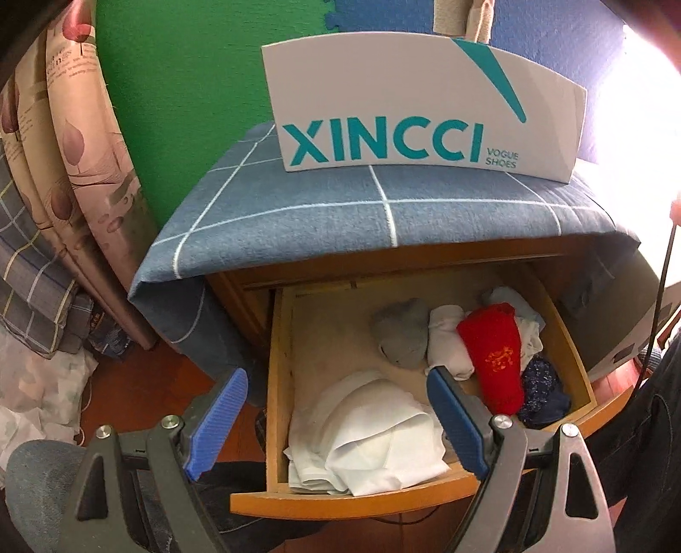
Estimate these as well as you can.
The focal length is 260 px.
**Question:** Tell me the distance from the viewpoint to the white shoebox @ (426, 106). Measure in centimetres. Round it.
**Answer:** 15 centimetres

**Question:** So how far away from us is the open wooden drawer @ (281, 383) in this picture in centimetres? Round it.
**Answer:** 26 centimetres

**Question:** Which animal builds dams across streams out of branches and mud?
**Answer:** The beaver

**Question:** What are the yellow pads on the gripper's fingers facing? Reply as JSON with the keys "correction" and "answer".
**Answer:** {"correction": "The pads on the gripper's fingers are blue, not yellow.", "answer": "They face the space between the two fingers, in front of the drawer."}

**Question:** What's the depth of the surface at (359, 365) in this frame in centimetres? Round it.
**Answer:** 32 centimetres

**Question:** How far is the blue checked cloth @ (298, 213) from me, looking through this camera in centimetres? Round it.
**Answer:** 15 centimetres

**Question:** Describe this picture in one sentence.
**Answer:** A two-fingered gripper is held in front of an open wooden drawer with folded white cloth and rolled-up fabric bundles in it, below a cloth-covered top with a white XINCCI box standing on it.

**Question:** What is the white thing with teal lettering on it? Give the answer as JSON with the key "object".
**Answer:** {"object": "shoebox or shoebox lid"}

